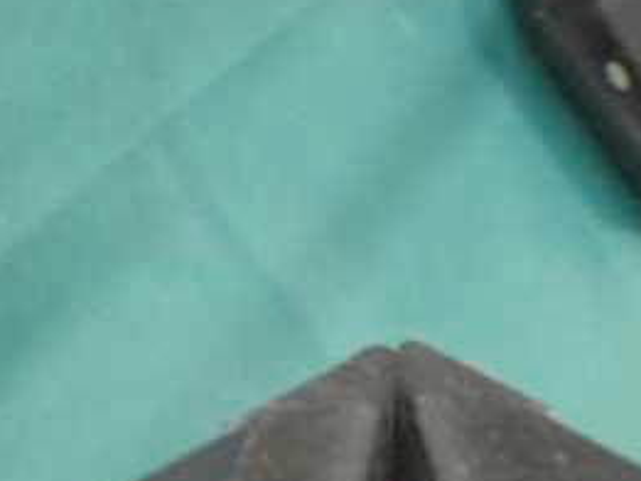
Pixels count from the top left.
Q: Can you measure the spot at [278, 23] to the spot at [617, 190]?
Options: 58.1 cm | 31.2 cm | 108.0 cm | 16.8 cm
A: 16.8 cm
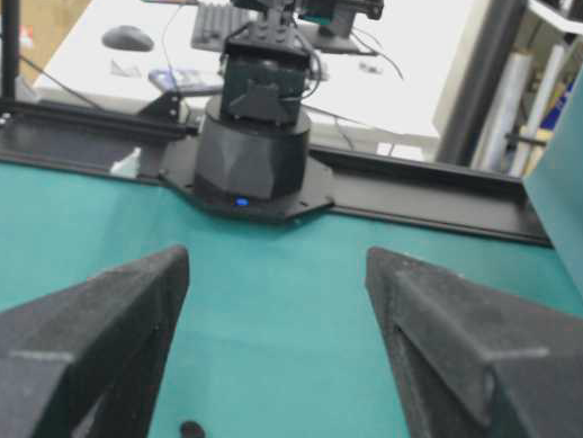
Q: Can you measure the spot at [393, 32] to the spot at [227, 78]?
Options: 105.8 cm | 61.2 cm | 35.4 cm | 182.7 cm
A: 182.7 cm
